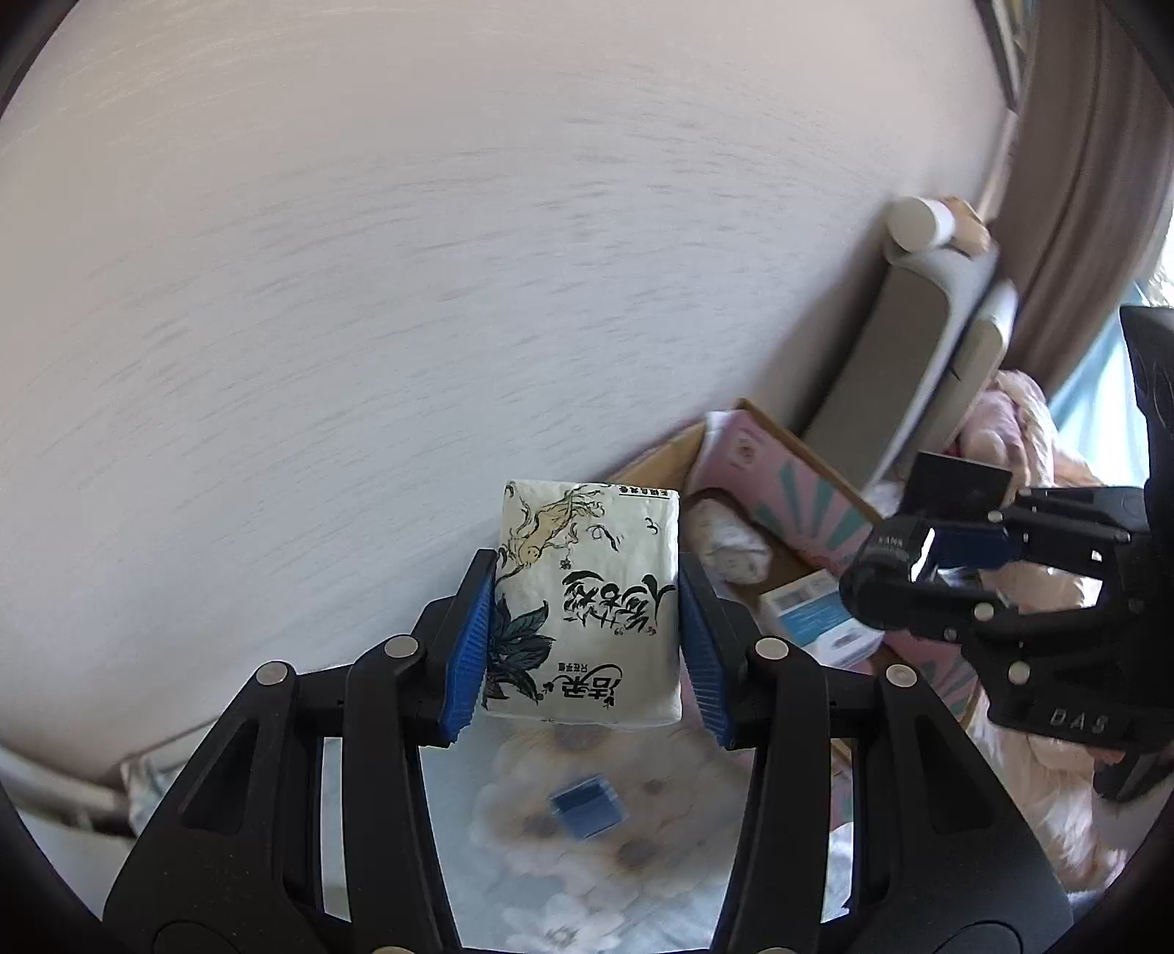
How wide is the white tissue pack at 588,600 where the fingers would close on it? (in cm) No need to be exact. Roughly 4 cm
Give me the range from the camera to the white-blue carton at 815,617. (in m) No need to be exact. Roughly 0.27 m
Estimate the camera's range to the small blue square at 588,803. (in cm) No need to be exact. Roughly 21 cm
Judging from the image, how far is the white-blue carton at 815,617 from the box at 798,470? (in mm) Roughly 114 mm
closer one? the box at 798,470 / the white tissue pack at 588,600 The white tissue pack
